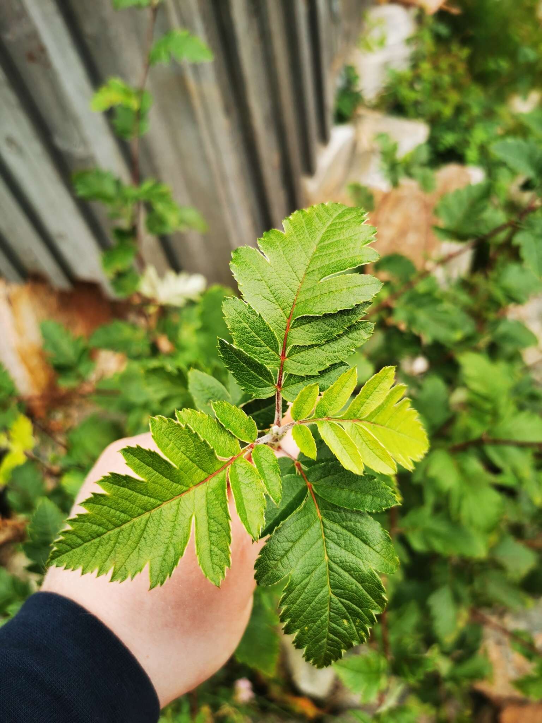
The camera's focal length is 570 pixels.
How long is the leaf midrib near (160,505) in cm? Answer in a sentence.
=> In the real world, the longest dimension of the leaf midrib near (160,505) is about 6.8 centimeters.
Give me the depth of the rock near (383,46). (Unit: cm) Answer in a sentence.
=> The rock near (383,46) appears at a camera distance of 104.2 centimeters.
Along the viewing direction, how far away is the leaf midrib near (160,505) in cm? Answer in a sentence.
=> The leaf midrib near (160,505) lies at roughly 15.9 centimeters from the camera.
